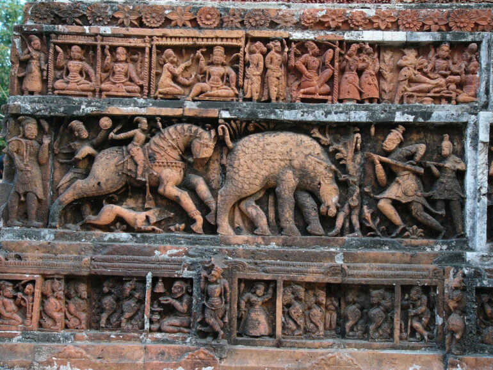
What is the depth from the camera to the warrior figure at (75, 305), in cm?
280.5
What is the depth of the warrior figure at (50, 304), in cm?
280.8
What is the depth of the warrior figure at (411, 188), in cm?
280.4
